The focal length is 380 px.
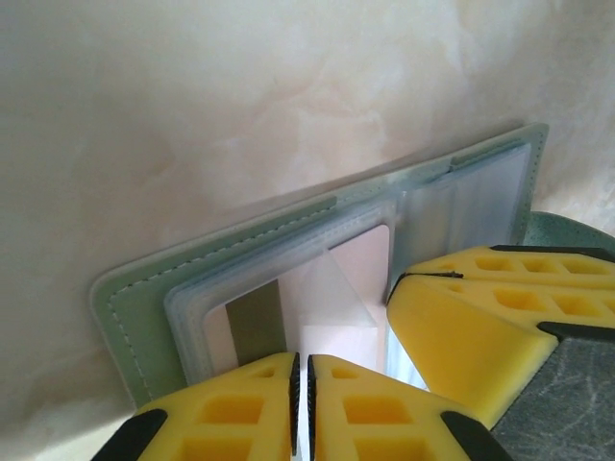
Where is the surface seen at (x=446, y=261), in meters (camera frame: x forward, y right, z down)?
(0.114, 0.044, 0.008)

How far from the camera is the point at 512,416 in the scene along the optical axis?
0.271ft

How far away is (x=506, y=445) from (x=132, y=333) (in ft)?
0.28

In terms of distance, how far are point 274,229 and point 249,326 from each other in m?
0.02

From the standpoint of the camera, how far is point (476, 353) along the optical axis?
86mm

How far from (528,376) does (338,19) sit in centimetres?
8.5

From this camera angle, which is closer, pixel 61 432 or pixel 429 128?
pixel 61 432

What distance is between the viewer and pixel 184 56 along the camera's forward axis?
64 mm

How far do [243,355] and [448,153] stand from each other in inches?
3.41

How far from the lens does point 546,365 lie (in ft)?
0.25

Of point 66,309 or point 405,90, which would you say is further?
point 405,90

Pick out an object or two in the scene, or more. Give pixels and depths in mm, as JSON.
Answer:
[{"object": "card holder", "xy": [130, 312], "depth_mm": 75}]

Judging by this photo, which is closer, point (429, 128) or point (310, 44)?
point (310, 44)

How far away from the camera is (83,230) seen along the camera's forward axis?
0.07 meters

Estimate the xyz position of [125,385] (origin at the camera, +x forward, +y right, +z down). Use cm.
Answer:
(8.2, -3.8, 3.3)

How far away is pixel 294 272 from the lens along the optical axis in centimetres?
9.3

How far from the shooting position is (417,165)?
0.11 metres

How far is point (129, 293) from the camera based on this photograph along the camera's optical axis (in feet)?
0.24
